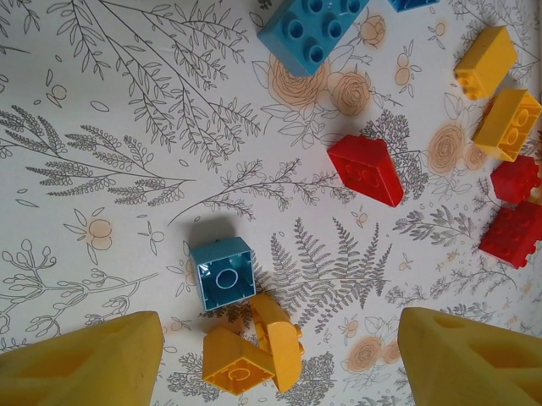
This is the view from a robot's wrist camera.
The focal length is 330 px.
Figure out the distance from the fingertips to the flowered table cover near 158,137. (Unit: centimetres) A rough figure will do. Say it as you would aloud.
Twelve centimetres
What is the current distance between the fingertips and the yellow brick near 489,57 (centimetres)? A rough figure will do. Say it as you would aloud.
Twenty-five centimetres
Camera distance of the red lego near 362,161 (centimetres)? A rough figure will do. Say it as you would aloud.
Nineteen centimetres
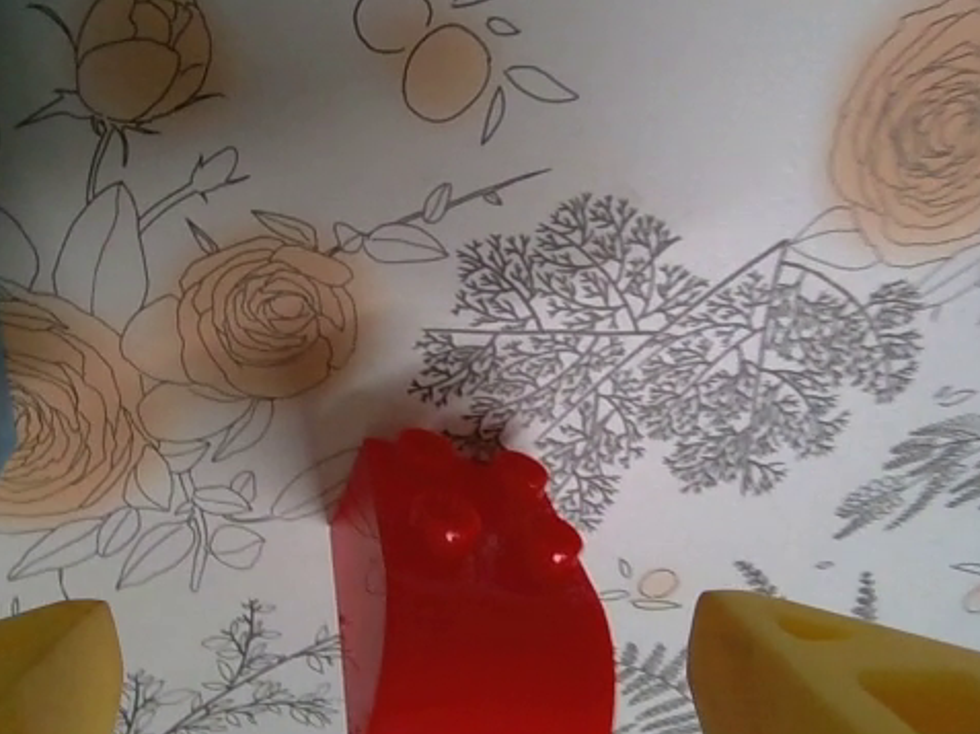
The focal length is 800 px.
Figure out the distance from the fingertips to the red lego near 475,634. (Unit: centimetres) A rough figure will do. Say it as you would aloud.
One centimetre
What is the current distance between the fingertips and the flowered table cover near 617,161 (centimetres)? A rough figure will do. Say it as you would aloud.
Seven centimetres
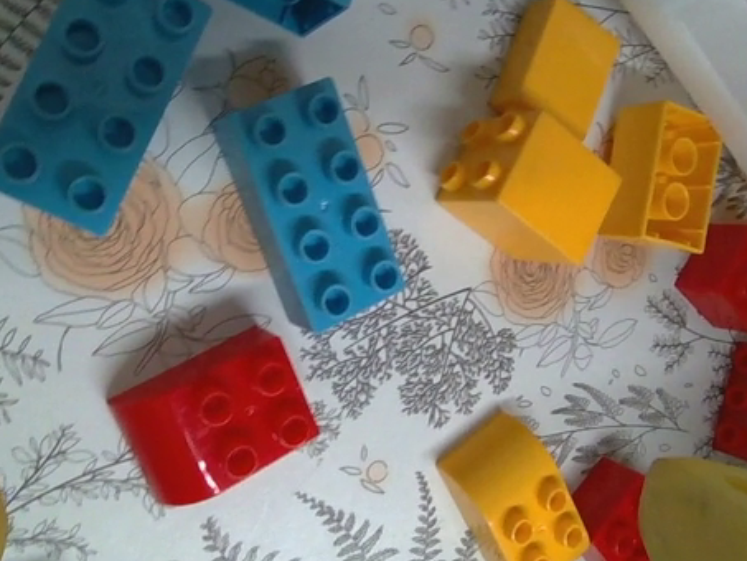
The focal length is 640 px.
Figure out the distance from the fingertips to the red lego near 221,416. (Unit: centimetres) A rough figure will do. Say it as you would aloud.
Seven centimetres
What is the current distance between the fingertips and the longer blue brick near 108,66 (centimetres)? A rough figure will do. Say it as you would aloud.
Eleven centimetres
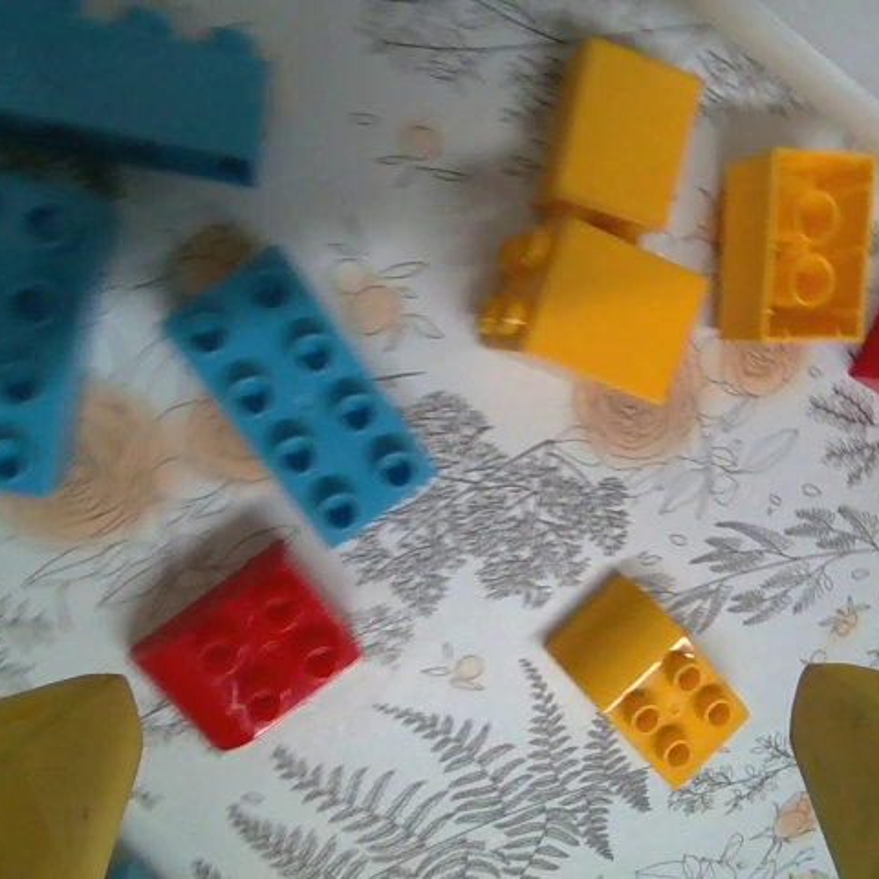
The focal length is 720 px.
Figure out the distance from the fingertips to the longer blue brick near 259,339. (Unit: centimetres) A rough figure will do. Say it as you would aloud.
Nine centimetres
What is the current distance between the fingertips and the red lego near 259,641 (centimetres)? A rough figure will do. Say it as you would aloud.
Nine centimetres
